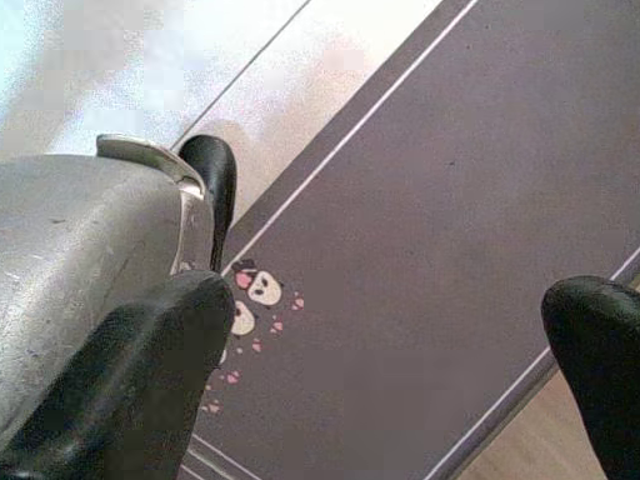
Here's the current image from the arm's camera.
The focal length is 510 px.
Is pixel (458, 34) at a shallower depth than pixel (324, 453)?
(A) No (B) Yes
B
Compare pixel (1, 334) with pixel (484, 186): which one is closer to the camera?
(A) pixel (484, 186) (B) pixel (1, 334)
B
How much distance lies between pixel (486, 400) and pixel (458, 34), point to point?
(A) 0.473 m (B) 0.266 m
A
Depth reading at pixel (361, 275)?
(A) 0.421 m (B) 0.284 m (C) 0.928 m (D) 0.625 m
D
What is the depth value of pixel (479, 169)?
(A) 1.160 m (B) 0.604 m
B
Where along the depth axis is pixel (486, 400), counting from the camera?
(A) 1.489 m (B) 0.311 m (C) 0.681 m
C
